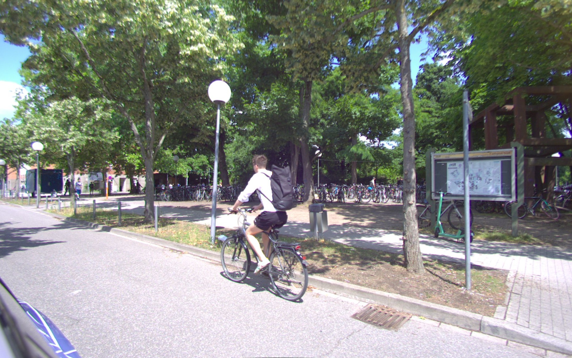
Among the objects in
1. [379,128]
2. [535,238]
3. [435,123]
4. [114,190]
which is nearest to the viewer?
[535,238]

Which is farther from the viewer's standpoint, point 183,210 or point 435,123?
point 435,123

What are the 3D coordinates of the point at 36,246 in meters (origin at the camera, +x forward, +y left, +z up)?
(7.51, 6.18, -1.68)

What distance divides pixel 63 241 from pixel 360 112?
11034mm

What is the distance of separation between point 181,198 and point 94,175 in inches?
1042

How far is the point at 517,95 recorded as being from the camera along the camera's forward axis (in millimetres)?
11249

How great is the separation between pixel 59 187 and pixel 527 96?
132ft

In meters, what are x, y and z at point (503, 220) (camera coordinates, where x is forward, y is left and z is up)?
(10.58, -7.90, -1.45)

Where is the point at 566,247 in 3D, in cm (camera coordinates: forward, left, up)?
(645, -619, -145)

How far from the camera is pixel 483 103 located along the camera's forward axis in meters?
13.9

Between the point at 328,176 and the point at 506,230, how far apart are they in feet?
104

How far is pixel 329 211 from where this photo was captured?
1428 cm

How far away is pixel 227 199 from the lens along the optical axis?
20455 millimetres

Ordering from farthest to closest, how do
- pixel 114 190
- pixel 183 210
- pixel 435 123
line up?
1. pixel 114 190
2. pixel 435 123
3. pixel 183 210

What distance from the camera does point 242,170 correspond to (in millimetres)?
35389

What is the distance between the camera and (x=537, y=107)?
12780mm

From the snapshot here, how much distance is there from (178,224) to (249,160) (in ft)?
78.9

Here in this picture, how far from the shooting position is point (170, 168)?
1418 inches

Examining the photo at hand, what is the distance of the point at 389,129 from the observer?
43.4 feet

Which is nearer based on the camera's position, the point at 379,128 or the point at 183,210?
the point at 379,128

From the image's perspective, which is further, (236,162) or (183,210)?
(236,162)

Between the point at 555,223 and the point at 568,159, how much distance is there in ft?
11.6

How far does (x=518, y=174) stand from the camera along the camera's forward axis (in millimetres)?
6961
